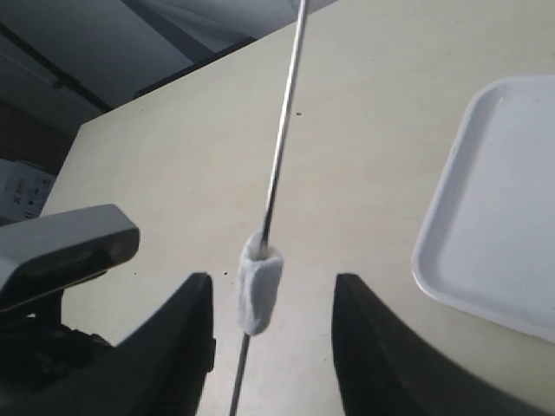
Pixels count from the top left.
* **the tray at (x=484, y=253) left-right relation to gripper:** right
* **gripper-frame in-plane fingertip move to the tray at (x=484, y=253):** 15.5 cm to the right, 8.1 cm down
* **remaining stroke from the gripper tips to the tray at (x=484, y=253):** 17.5 cm
